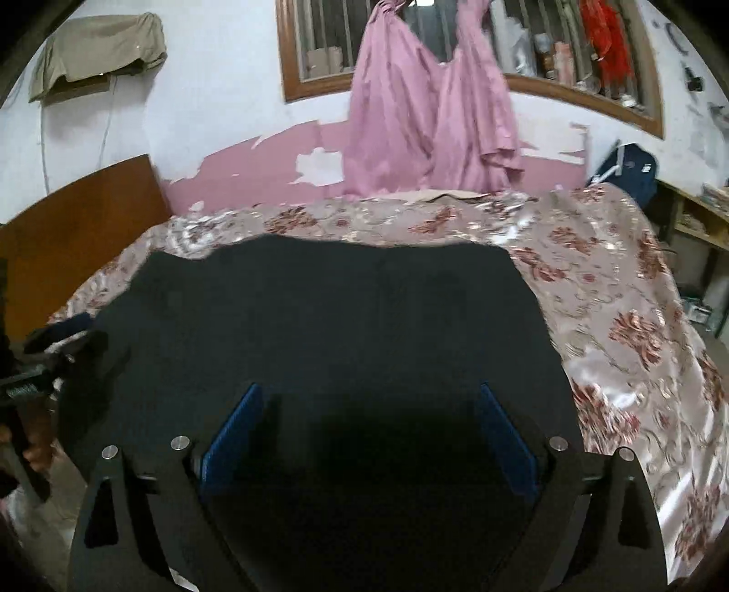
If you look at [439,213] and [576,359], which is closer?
[576,359]

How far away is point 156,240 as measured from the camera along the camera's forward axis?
1007 mm

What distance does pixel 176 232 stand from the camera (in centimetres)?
103.0

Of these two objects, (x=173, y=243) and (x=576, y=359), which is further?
(x=173, y=243)

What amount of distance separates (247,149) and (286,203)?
33.8 centimetres

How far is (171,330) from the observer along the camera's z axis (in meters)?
0.214

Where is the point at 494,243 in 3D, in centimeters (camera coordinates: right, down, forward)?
(31.1, -16.2, 62.5)

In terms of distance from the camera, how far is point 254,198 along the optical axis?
119.8 cm

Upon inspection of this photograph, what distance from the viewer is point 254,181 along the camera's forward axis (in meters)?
1.147

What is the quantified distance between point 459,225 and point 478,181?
420 mm

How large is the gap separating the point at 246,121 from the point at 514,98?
1.132 m

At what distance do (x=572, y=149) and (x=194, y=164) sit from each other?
1.782 metres

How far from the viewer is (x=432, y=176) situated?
3.120 feet

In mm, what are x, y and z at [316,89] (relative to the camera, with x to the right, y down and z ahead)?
(-205, -888, 865)

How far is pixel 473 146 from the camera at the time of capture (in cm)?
83.2

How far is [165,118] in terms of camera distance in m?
0.957
